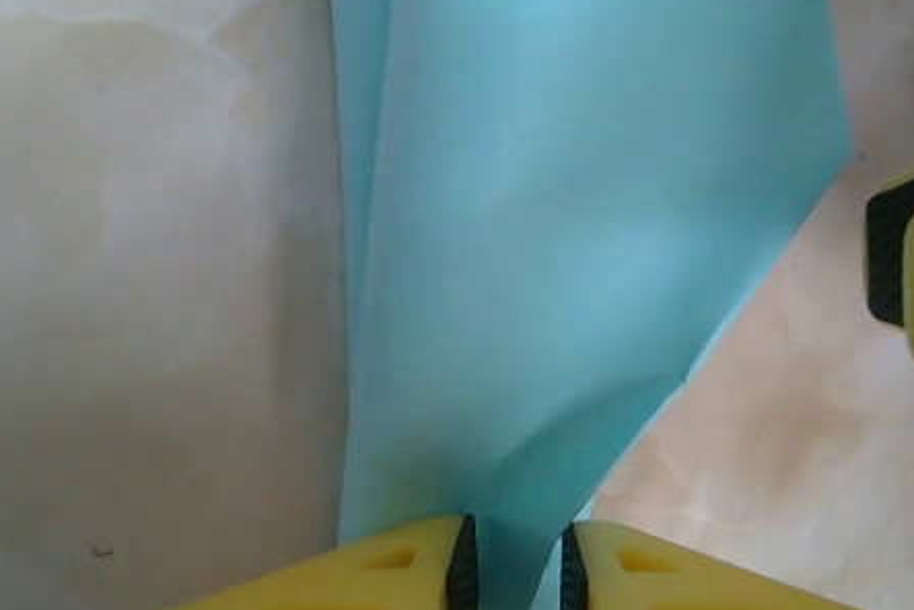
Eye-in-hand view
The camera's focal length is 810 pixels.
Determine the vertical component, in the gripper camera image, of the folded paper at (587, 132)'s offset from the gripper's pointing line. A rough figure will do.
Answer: 4 centimetres up
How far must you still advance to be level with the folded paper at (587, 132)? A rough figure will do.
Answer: approx. 3 centimetres
